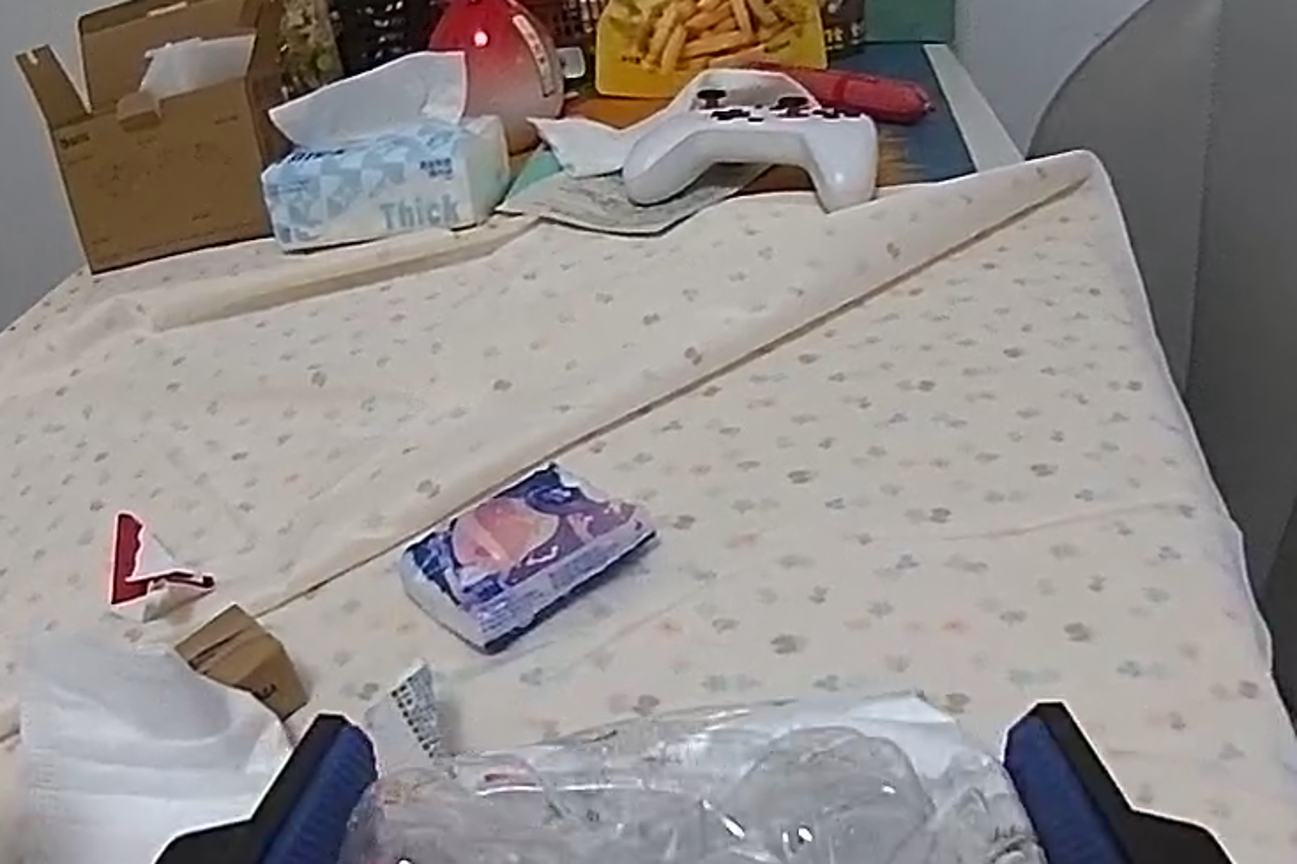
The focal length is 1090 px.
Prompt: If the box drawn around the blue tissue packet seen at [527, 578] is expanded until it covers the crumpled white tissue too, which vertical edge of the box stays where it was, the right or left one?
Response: right

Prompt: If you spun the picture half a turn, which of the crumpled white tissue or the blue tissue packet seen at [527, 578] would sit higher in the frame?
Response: the crumpled white tissue

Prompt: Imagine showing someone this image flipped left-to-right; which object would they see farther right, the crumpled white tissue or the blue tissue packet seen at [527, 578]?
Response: the crumpled white tissue

